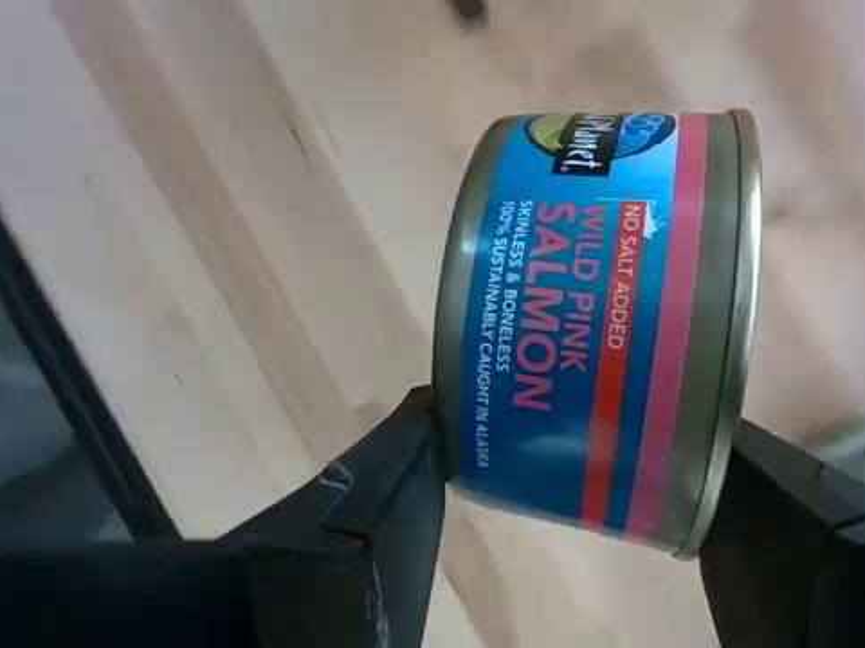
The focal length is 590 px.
What is the longest measurement of the salmon tin seen at [599, 315] (cm)? Roughly is fine. Tell me briefly.
around 7 centimetres
How much jaw opening does the salmon tin seen at [599, 315] require (cm)? Roughly is fine. Tell me briefly.
I'd estimate 4 centimetres.
Find the distance between the salmon tin seen at [599, 315] and the camera. Give it in cm. Roughly is fine. Tell me briefly.
Estimated at 8 centimetres.
